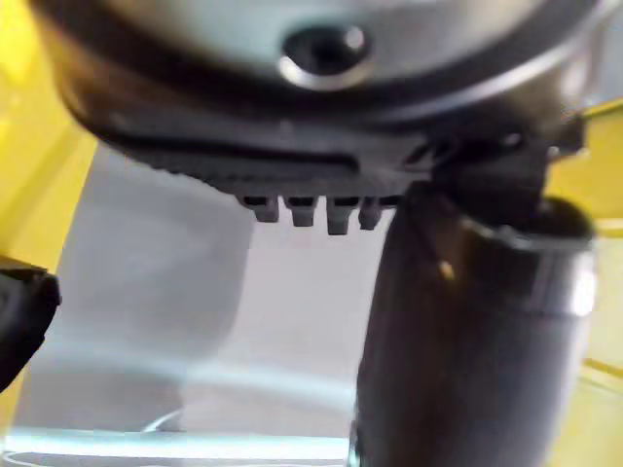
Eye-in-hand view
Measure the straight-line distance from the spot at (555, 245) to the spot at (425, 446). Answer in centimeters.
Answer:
3.8 centimetres.
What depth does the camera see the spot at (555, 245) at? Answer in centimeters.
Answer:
3.5 centimetres.
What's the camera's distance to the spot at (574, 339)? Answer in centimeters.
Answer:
3.4 centimetres.
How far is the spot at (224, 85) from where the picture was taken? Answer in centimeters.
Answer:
4.6 centimetres.
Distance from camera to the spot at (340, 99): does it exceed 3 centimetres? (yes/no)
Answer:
Yes.
